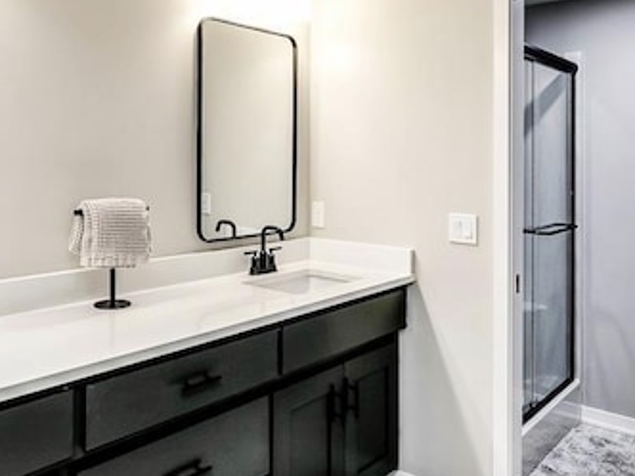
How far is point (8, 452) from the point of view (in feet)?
4.53

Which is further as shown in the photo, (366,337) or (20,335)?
(366,337)

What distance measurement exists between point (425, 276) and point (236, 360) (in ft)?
3.55

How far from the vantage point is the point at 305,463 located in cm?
231

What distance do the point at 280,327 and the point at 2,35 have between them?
1182 mm

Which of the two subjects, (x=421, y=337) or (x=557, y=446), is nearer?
(x=421, y=337)

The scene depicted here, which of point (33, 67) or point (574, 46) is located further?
point (574, 46)

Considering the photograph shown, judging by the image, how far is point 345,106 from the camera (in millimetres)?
3015

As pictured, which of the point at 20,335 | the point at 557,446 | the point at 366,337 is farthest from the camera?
the point at 557,446

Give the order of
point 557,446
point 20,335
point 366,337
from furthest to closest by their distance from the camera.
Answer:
point 557,446 → point 366,337 → point 20,335

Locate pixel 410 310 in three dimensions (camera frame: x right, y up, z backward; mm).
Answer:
(376, -301, -2850)

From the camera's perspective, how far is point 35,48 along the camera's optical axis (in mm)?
2077

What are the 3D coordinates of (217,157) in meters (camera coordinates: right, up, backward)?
(-0.39, 0.31, -2.70)

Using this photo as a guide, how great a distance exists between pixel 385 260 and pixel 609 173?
5.03ft

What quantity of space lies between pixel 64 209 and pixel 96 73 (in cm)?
46

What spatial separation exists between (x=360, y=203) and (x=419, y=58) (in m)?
0.62

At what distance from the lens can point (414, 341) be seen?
2848 millimetres

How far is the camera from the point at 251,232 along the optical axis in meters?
2.86

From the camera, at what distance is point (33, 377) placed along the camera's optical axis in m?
1.43

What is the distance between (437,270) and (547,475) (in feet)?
3.81

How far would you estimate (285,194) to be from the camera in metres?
3.02

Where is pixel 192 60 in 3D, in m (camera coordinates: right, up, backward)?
(-0.47, 0.65, -2.60)

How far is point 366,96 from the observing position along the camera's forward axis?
9.63 feet
